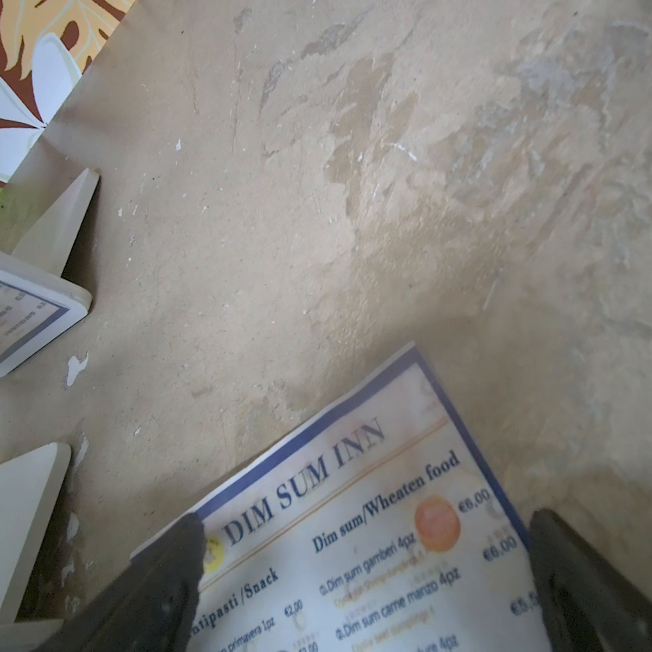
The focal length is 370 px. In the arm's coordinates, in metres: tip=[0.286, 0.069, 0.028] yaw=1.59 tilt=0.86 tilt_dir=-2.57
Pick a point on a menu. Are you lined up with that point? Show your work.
Menu: at (365, 533)
Spot straight below the gripper: (409, 514)
Offset right in the image ≈ -0.015 m
Offset up in the image ≈ -0.007 m
Image right, in the arm's axes = (cos(yaw), sin(yaw)) = (cos(1.59), sin(1.59)) = (-0.019, 1.000)
Image up, in the arm's axes = (-sin(yaw), cos(yaw)) = (-1.000, -0.019)
Move = offset right × image right + offset up × image up = -0.015 × (-0.019, 1.000) + (-0.007) × (-1.000, -0.019) = (0.007, -0.015) m
Target = tip + move = (0.286, 0.069) + (0.007, -0.015) = (0.293, 0.054) m
Length of the move = √(0.007² + (-0.015)²) = 0.017 m
Lined up (within 0.02 m)? 0.017 < 0.02, so yes
